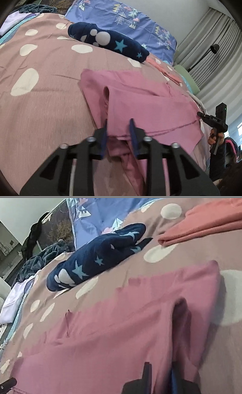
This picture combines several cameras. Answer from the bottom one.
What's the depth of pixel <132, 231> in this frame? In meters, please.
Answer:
0.504 meters.
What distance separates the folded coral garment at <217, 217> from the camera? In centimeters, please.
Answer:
25.9 centimeters.
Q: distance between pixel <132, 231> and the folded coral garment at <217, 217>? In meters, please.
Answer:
0.280 meters.
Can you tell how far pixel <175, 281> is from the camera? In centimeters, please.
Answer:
21.3 centimeters.
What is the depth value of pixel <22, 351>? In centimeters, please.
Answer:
50.8 centimeters.
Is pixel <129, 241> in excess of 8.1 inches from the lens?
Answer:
Yes.
